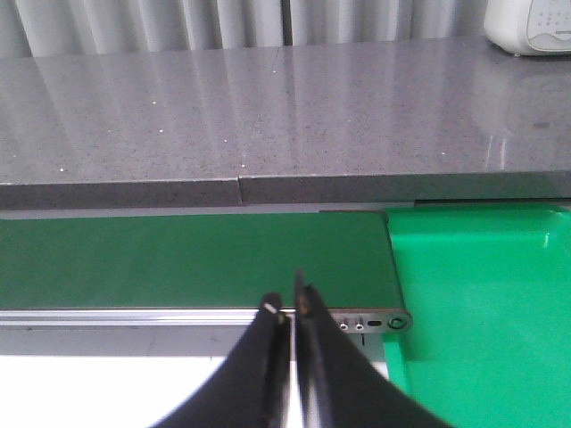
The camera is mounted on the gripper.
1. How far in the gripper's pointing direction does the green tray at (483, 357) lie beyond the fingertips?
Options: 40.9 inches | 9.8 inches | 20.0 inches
9.8 inches
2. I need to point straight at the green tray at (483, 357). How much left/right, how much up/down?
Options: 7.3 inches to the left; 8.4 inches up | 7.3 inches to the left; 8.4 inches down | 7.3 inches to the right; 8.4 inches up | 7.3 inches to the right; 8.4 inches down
7.3 inches to the right; 8.4 inches down
